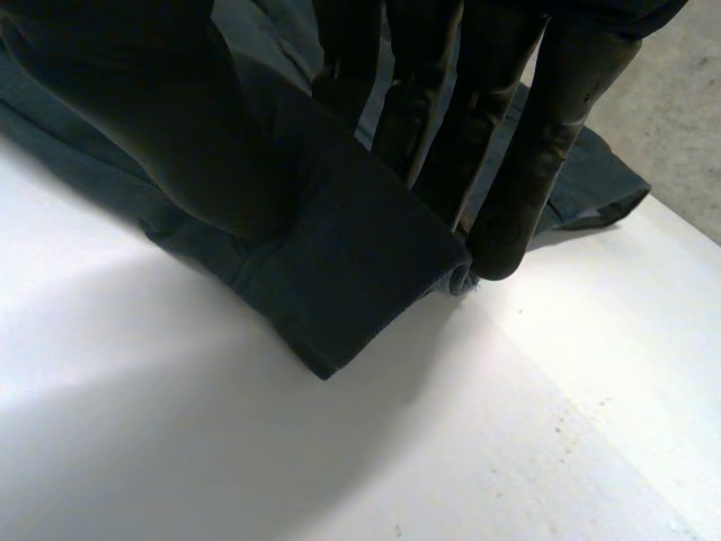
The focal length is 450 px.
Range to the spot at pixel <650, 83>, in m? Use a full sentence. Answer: The spot at pixel <650, 83> sits 0.579 meters from the camera.
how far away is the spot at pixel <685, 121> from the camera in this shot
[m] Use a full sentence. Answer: The spot at pixel <685, 121> appears at a camera distance of 0.562 meters.
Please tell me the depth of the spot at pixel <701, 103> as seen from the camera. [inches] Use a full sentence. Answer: The range from the camera to the spot at pixel <701, 103> is 21.6 inches.
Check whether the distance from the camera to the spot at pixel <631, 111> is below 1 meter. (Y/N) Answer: Y
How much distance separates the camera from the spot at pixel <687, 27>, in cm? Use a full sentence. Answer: Seen from the camera, the spot at pixel <687, 27> lies at a depth of 54.4 centimeters.
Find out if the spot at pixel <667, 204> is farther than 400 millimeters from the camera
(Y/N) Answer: Y
